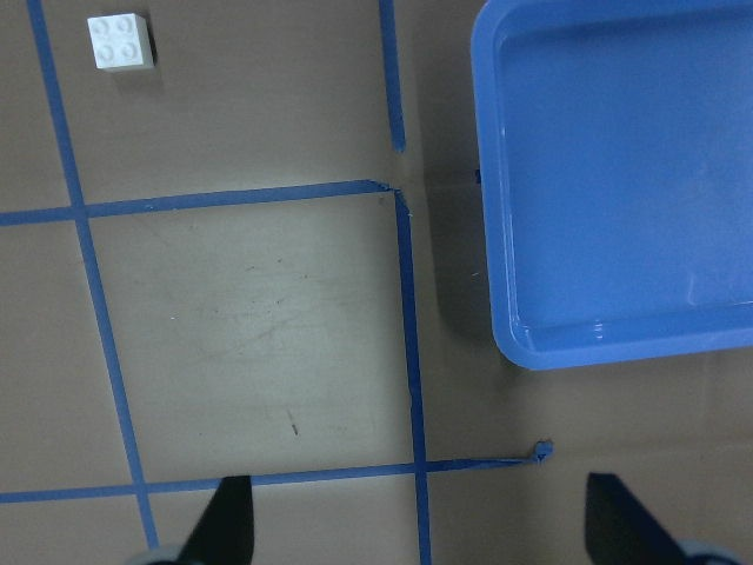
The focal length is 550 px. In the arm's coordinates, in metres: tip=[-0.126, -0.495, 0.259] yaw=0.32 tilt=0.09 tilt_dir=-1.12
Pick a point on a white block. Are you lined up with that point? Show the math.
White block: pixel (121, 46)
Where the gripper would land: (393, 287)
Error right in the picture ≈ -0.178 m
Error up in the picture ≈ 0.175 m
Picture right, in the arm's axes = (cos(yaw), sin(yaw)) = (cos(0.32), sin(0.32)) = (0.949, 0.315)
Picture up, in the arm's axes = (-sin(yaw), cos(yaw)) = (-0.315, 0.949)
Move = error right · picture right + error up · picture up = -0.178 · (0.949, 0.315) + 0.175 · (-0.315, 0.949) = (-0.224, 0.110) m
Target = tip + move = (-0.126, -0.495) + (-0.224, 0.110) = (-0.350, -0.385) m
Length of the move = √((-0.224)² + 0.110²) = 0.250 m
Lined up (within 0.02 m)? 0.250 ≥ 0.02, so no
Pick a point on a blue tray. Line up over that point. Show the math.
Blue tray: pixel (615, 105)
Where the gripper would land: (393, 287)
Error right in the picture ≈ 0.161 m
Error up in the picture ≈ 0.132 m
Picture right, in the arm's axes = (cos(yaw), sin(yaw)) = (cos(0.32), sin(0.32)) = (0.949, 0.315)
Picture up, in the arm's axes = (-sin(yaw), cos(yaw)) = (-0.315, 0.949)
Move = error right · picture right + error up · picture up = 0.161 · (0.949, 0.315) + 0.132 · (-0.315, 0.949) = (0.111, 0.176) m
Target = tip + move = (-0.126, -0.495) + (0.111, 0.176) = (-0.015, -0.319) m
Length of the move = √(0.111² + 0.176²) = 0.208 m
Lined up before the move (within 0.02 m)? 0.208 ≥ 0.02, so no
